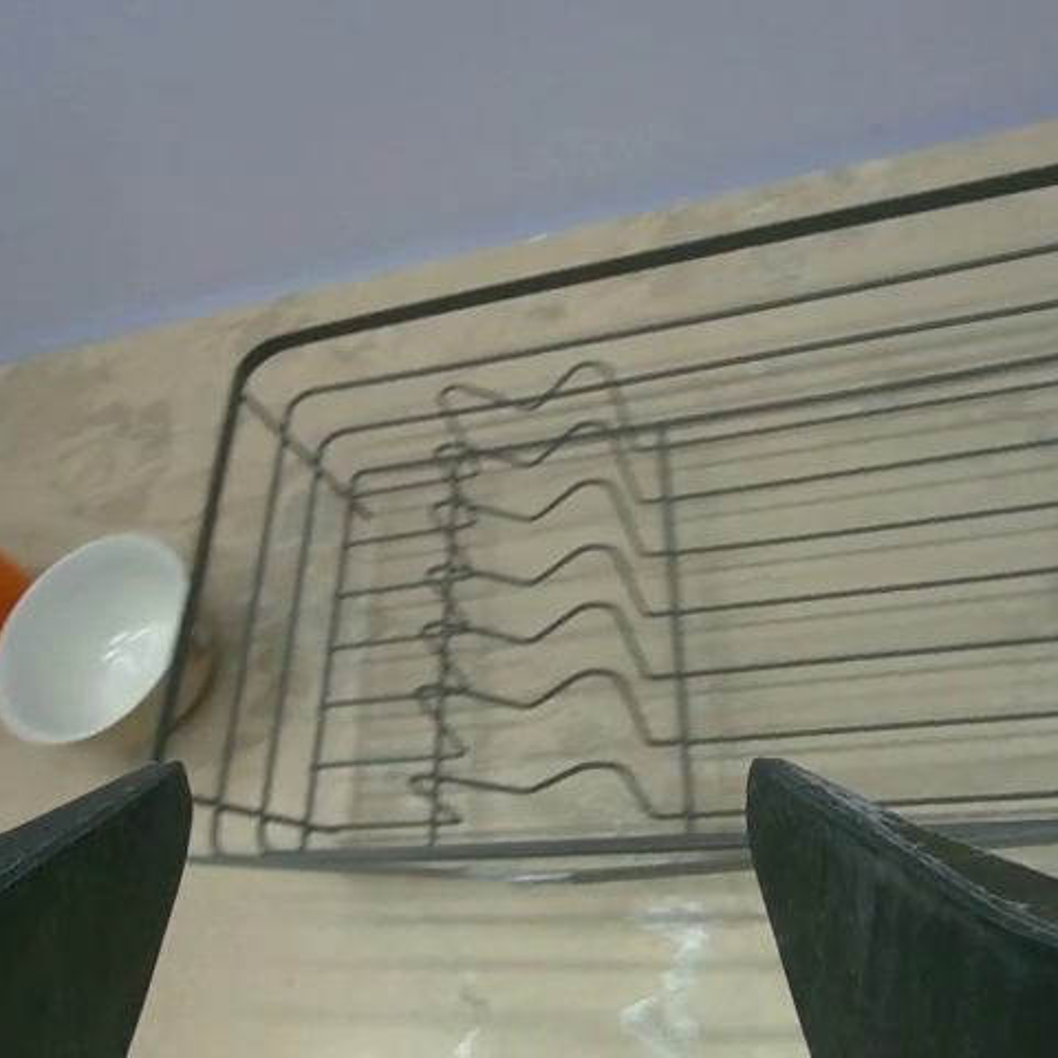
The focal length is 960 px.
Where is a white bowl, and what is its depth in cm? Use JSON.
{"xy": [91, 629], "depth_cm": 52.8}
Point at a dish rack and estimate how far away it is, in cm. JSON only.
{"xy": [858, 490], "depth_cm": 44.8}
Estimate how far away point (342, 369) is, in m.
0.610
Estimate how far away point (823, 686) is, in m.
0.408
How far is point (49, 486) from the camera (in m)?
0.647
